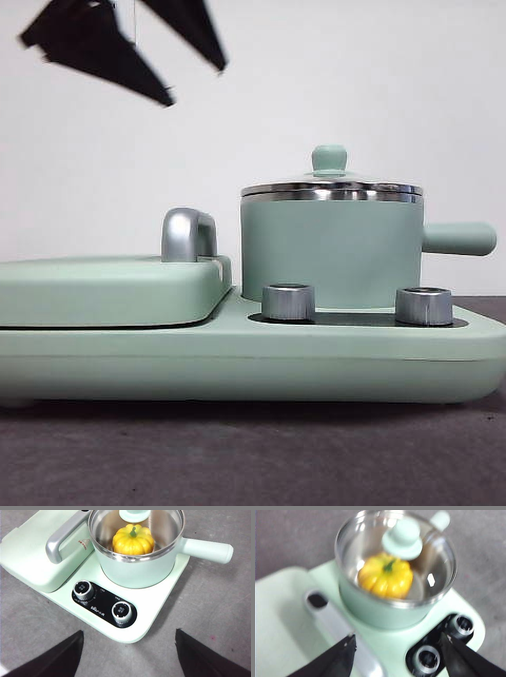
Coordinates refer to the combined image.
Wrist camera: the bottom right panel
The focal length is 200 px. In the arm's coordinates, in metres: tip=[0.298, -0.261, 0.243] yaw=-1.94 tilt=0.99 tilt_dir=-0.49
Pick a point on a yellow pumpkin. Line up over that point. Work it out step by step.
Yellow pumpkin: at (386, 575)
Spot straight below the gripper: (383, 675)
Gap right in the image ≈ -0.002 m
Gap up in the image ≈ 0.133 m
Image right, in the arm's axes = (cos(yaw), sin(yaw)) = (cos(-1.94), sin(-1.94)) = (-0.361, -0.933)
Image up, in the arm's axes = (-sin(yaw), cos(yaw)) = (0.933, -0.361)
Move = gap right × image right + gap up × image up = -0.002 × (-0.361, -0.933) + 0.133 × (0.933, -0.361) = (0.125, -0.046) m
Goal = tip + move = (0.298, -0.261) + (0.125, -0.046) = (0.423, -0.307) m
Length of the move = √(0.125² + (-0.046)²) = 0.133 m
Already lined up (within 0.02 m)? 0.133 ≥ 0.02, so no
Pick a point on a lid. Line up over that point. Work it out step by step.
Lid: at (402, 538)
Spot straight below the gripper: (383, 675)
Gap right in the image ≈ 0.009 m
Gap up in the image ≈ 0.130 m
Image right, in the arm's axes = (cos(yaw), sin(yaw)) = (cos(-1.94), sin(-1.94)) = (-0.361, -0.933)
Image up, in the arm's axes = (-sin(yaw), cos(yaw)) = (0.933, -0.361)
Move = gap right × image right + gap up × image up = 0.009 × (-0.361, -0.933) + 0.130 × (0.933, -0.361) = (0.118, -0.055) m
Goal = tip + move = (0.298, -0.261) + (0.118, -0.055) = (0.416, -0.316) m
Length of the move = √(0.118² + (-0.055)²) = 0.130 m
Already lined up (within 0.02 m)? 0.130 ≥ 0.02, so no
